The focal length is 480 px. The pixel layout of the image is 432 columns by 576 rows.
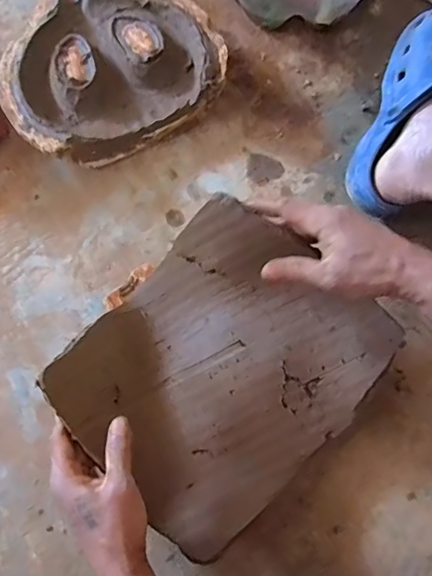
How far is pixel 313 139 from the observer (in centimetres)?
65.0

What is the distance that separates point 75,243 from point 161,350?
0.191 meters

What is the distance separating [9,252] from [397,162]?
46.7cm

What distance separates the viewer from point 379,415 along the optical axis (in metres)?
0.538

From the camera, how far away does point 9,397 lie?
53.4cm

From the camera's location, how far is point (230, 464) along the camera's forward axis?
464mm

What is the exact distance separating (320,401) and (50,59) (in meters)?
0.520

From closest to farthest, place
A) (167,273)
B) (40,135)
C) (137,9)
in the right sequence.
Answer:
1. (167,273)
2. (40,135)
3. (137,9)

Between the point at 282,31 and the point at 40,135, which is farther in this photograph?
the point at 282,31

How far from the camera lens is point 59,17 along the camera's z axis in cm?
64.0

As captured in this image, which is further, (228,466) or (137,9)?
(137,9)

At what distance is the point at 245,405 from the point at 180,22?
1.597 feet

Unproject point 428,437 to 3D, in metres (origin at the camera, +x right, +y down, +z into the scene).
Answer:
(0.234, 0.165, 0.533)

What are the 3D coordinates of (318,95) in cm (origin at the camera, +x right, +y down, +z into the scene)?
(13.6, -25.6, 67.0)

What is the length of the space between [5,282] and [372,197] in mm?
443

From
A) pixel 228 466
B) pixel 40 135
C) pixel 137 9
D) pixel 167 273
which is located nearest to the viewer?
pixel 228 466

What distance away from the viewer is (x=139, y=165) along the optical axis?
629 mm

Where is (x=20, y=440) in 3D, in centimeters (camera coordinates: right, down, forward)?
(-21.8, 17.0, 51.6)

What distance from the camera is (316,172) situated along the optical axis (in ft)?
2.074

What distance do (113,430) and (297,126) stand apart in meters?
0.463

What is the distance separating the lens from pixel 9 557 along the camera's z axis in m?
0.477

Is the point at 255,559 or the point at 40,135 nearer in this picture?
the point at 255,559

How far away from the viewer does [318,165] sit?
640 millimetres
